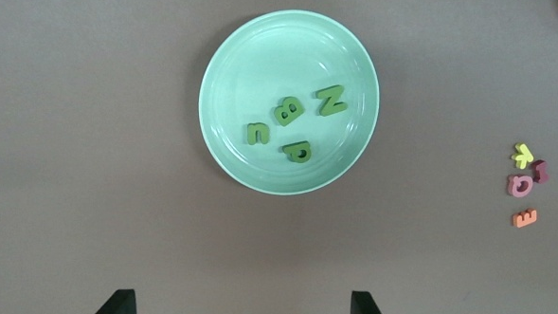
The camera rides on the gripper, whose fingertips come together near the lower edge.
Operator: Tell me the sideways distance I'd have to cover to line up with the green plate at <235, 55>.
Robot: 0.023 metres to the left.
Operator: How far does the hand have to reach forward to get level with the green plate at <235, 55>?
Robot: Approximately 0.237 metres.
